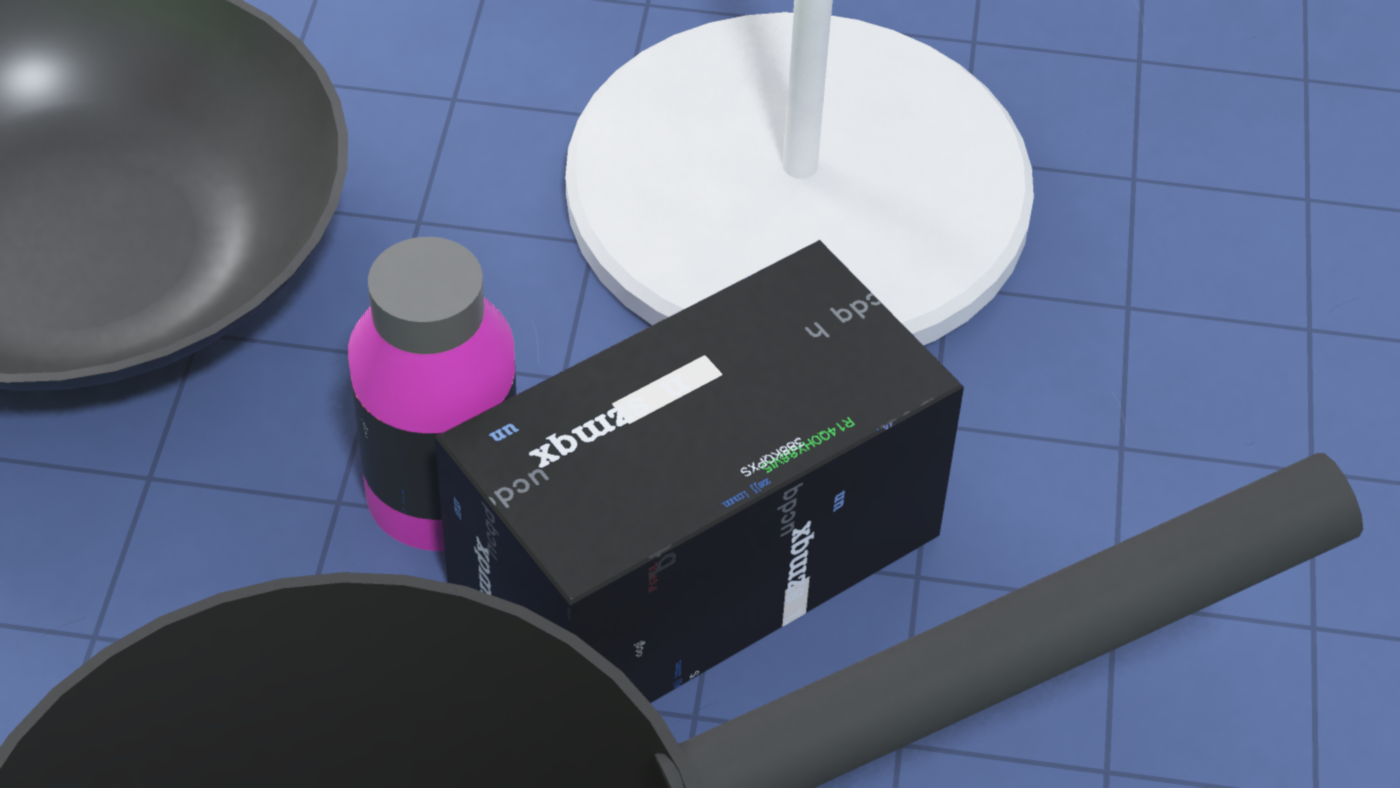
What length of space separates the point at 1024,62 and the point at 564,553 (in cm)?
30.1

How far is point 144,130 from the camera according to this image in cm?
82.6

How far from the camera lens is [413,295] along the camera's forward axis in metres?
0.672

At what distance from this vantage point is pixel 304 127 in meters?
0.800

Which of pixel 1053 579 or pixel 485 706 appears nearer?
pixel 1053 579

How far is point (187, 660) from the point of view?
61.3 cm

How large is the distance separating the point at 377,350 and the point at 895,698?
0.181 m

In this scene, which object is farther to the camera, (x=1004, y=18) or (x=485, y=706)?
(x=1004, y=18)

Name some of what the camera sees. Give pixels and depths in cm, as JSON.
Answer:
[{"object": "box", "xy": [707, 472], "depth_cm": 66.5}]

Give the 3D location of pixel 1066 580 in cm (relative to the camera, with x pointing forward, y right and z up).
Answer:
(59.4, 8.4, -4.3)

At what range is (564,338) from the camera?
2.570ft

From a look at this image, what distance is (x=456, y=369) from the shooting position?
680 millimetres

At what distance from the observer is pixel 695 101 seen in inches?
32.66

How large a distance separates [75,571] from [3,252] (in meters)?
0.123

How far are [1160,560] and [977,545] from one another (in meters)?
0.148

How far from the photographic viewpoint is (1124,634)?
593 millimetres

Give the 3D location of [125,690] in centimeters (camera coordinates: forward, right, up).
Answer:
(60.6, -13.5, -7.0)

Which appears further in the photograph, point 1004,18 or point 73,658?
point 1004,18
